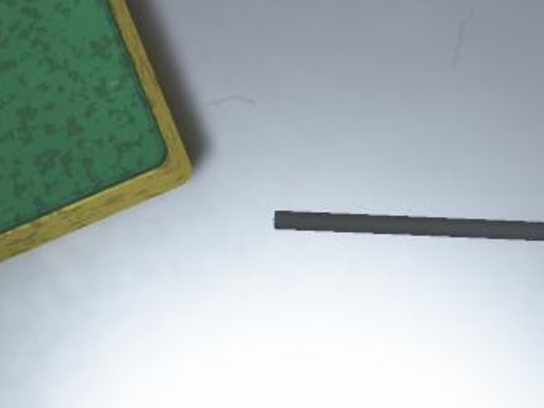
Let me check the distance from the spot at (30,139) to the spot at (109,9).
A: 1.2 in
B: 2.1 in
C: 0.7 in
A
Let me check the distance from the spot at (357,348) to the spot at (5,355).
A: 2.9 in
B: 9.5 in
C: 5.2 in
A
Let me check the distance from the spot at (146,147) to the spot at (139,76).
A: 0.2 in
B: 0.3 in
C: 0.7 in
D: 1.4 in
C
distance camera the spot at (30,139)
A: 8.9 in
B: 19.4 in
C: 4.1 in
B
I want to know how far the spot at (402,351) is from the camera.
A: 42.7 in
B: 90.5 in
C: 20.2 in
C
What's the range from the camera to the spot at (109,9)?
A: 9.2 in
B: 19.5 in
B
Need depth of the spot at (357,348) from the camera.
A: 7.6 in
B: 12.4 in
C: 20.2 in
C
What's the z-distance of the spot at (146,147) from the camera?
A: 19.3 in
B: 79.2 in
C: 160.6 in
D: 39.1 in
A
